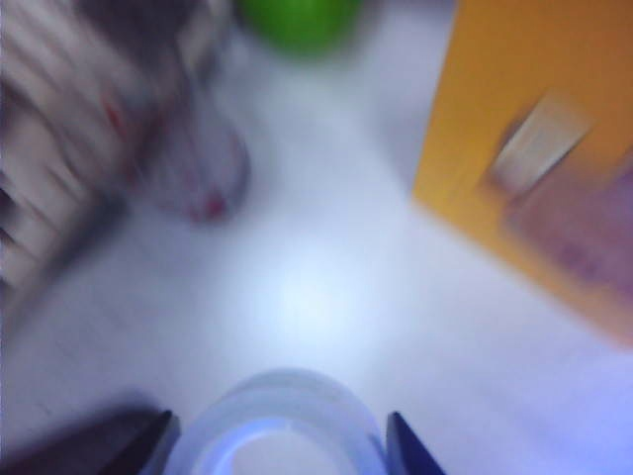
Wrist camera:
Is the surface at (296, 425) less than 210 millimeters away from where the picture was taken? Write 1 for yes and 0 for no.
1
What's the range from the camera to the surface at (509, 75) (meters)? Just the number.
0.119
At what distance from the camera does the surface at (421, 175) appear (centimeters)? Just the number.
22.9
